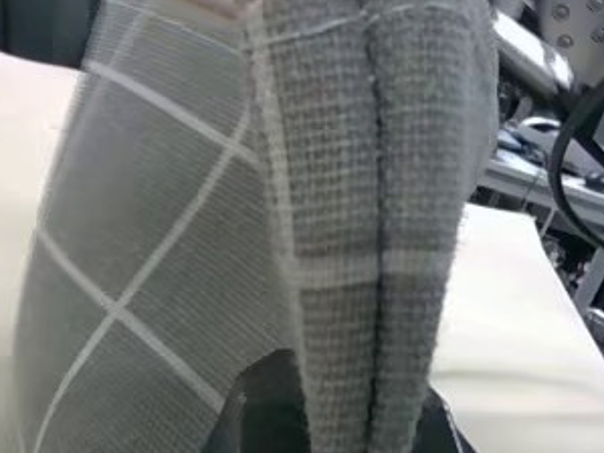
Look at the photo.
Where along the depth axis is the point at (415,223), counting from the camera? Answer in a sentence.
From the lens, the point at (415,223) is about 6.3 centimeters away.

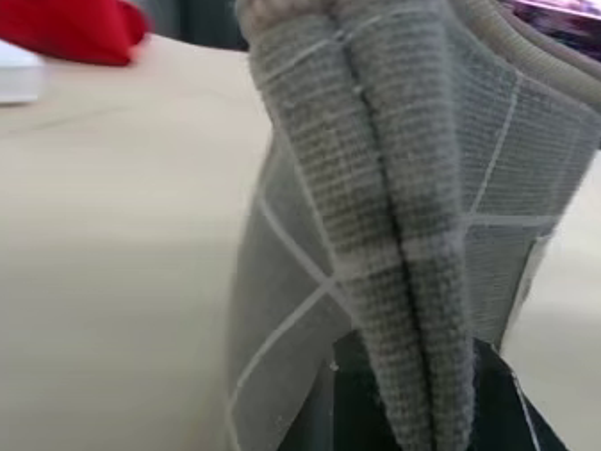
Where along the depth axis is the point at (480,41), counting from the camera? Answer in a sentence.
From the lens, the point at (480,41) is about 9.2 centimeters away.

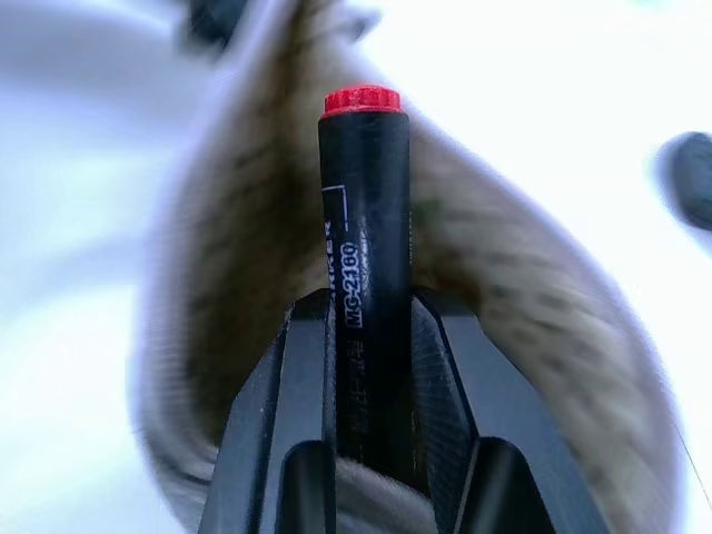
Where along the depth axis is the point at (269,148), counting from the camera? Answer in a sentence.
From the lens, the point at (269,148) is about 10.8 centimeters away.

